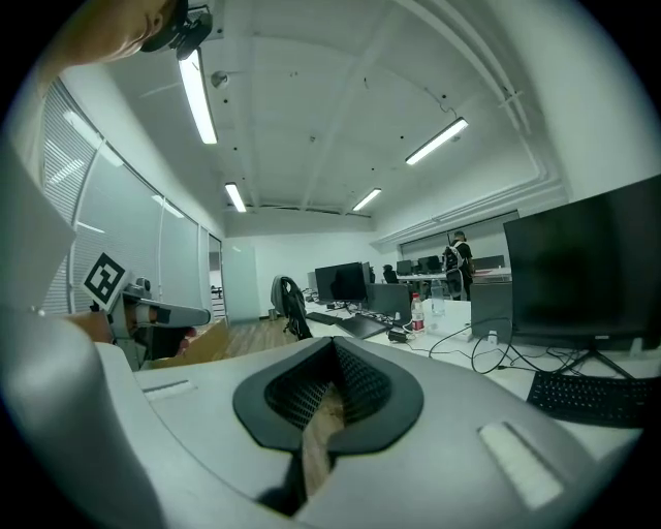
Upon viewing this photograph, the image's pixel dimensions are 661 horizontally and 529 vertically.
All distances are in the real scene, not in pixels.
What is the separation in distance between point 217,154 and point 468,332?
4.27 meters

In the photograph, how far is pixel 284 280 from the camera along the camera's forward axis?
1.20m

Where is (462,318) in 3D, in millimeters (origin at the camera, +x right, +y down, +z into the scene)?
(796, 356, 757)

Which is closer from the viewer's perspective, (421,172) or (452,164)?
(452,164)

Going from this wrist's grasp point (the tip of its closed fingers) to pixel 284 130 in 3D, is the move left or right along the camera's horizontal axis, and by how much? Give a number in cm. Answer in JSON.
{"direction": "left", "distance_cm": 82.6}

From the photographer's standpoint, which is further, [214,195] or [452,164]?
[214,195]

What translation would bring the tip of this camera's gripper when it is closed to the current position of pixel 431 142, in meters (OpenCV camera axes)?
(1.462, -1.805, 1.620)

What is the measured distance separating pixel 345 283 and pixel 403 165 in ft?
10.88

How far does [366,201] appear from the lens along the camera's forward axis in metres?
3.72

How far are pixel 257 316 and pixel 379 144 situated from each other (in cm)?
506.9

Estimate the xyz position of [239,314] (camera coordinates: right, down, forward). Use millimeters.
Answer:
(-2546, 1470, 3743)

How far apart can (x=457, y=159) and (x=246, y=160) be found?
173.62 inches

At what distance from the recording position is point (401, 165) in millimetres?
3124

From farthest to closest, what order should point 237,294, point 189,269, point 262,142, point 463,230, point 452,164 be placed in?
point 237,294 → point 463,230 → point 452,164 → point 262,142 → point 189,269

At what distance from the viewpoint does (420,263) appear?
4.21 metres

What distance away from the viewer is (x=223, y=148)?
7.372 feet

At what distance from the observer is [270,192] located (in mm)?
4106

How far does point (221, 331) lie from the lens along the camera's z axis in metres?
2.43

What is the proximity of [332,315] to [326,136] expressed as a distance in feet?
8.94

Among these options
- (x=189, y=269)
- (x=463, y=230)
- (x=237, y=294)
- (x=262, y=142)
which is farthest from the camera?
(x=237, y=294)

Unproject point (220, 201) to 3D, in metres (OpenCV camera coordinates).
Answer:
(-3.071, -1.615, 3.575)

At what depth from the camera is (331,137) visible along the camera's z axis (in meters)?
2.24

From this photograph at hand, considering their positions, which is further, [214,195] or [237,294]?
[237,294]

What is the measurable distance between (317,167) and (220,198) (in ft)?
9.24

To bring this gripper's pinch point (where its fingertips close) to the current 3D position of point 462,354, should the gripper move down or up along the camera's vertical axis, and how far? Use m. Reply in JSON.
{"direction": "down", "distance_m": 0.309}

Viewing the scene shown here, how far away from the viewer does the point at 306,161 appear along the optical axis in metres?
3.03

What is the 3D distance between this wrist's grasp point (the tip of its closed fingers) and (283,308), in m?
1.22
